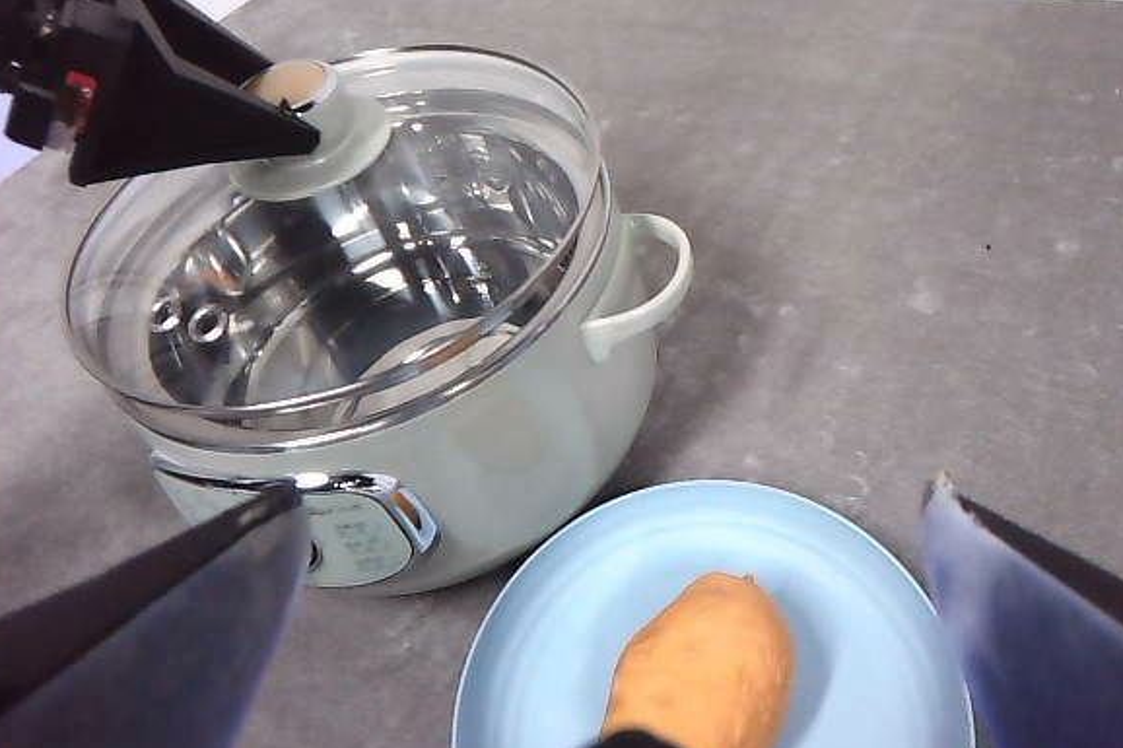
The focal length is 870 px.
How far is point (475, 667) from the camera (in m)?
0.37
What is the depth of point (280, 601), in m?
0.12
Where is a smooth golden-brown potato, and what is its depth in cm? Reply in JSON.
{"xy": [702, 679], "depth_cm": 31.4}
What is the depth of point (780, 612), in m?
0.35
